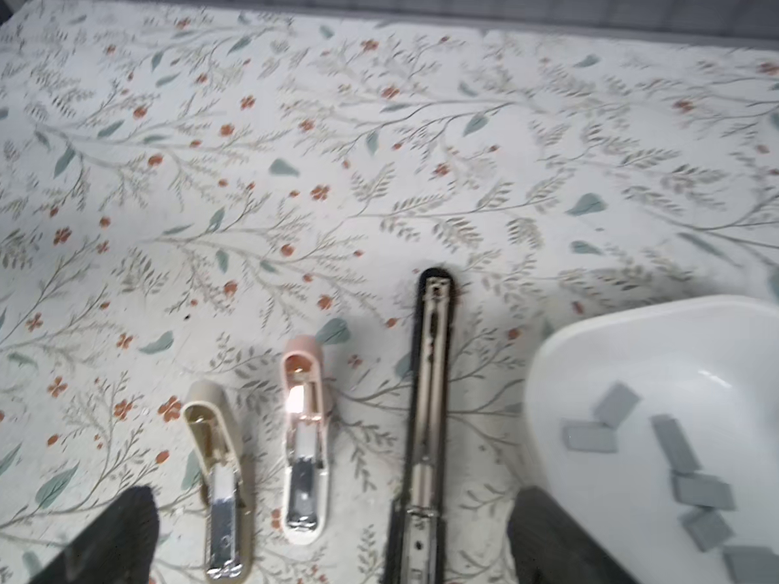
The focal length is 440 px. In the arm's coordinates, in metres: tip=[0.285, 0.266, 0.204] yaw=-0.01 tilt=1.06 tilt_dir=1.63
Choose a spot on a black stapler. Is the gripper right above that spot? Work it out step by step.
Black stapler: at (427, 422)
Where the gripper would land: (368, 552)
Gap right in the image ≈ 0.038 m
Gap up in the image ≈ 0.059 m
Image right, in the arm's axes = (cos(yaw), sin(yaw)) = (cos(-0.01), sin(-0.01)) = (1.000, -0.010)
Image up, in the arm's axes = (-sin(yaw), cos(yaw)) = (0.010, 1.000)
Move = gap right × image right + gap up × image up = 0.038 × (1.000, -0.010) + 0.059 × (0.010, 1.000) = (0.039, 0.059) m
Target = tip + move = (0.285, 0.266) + (0.039, 0.059) = (0.324, 0.325) m
Length of the move = √(0.039² + 0.059²) = 0.071 m
Lined up (within 0.02 m)? 0.071 ≥ 0.02, so no
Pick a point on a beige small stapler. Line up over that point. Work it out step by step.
Beige small stapler: at (215, 475)
Where the gripper would land: (368, 552)
Gap right in the image ≈ -0.088 m
Gap up in the image ≈ 0.036 m
Image right, in the arm's axes = (cos(yaw), sin(yaw)) = (cos(-0.01), sin(-0.01)) = (1.000, -0.010)
Image up, in the arm's axes = (-sin(yaw), cos(yaw)) = (0.010, 1.000)
Move = gap right × image right + gap up × image up = -0.088 × (1.000, -0.010) + 0.036 × (0.010, 1.000) = (-0.088, 0.037) m
Target = tip + move = (0.285, 0.266) + (-0.088, 0.037) = (0.197, 0.303) m
Length of the move = √((-0.088)² + 0.037²) = 0.095 m
Lined up before the move (within 0.02 m)? 0.095 ≥ 0.02, so no
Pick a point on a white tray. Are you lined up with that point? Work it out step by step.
White tray: at (546, 369)
Where the gripper would land: (368, 552)
Gap right in the image ≈ 0.102 m
Gap up in the image ≈ 0.075 m
Image right, in the arm's axes = (cos(yaw), sin(yaw)) = (cos(-0.01), sin(-0.01)) = (1.000, -0.010)
Image up, in the arm's axes = (-sin(yaw), cos(yaw)) = (0.010, 1.000)
Move = gap right × image right + gap up × image up = 0.102 × (1.000, -0.010) + 0.075 × (0.010, 1.000) = (0.103, 0.074) m
Target = tip + move = (0.285, 0.266) + (0.103, 0.074) = (0.388, 0.340) m
Length of the move = √(0.103² + 0.074²) = 0.127 m
Lined up (within 0.02 m)? 0.127 ≥ 0.02, so no
